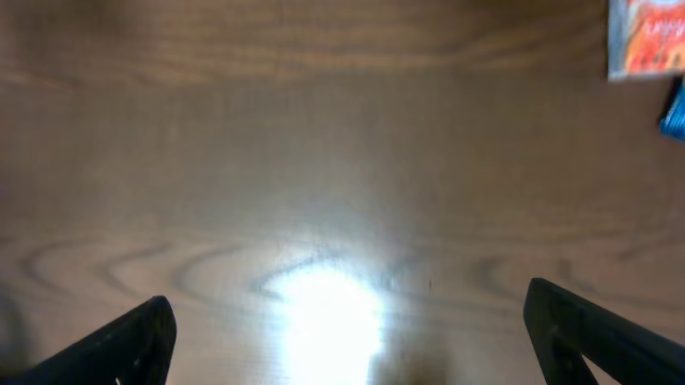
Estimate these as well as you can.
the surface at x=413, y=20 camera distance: 13.0 in
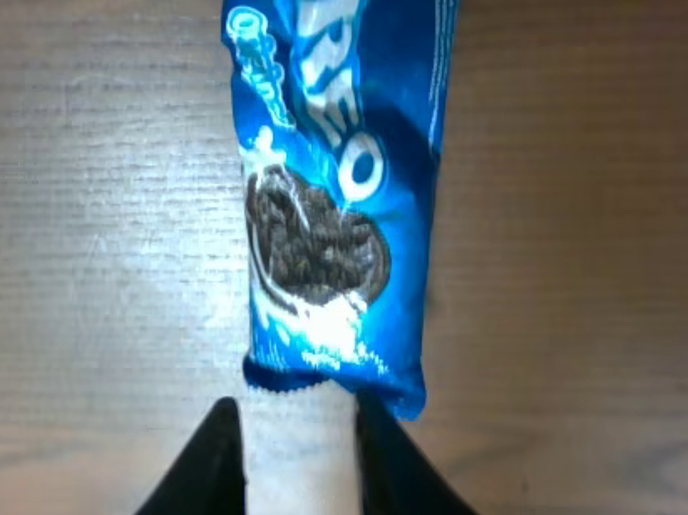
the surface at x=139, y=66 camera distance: 5.4 in
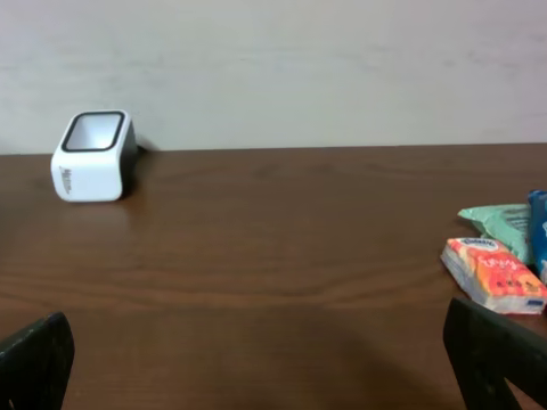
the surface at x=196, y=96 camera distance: 22.4 in
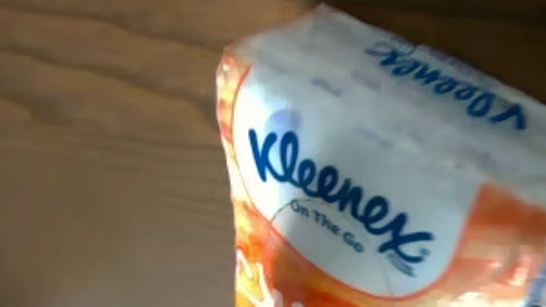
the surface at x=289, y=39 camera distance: 3.6 in
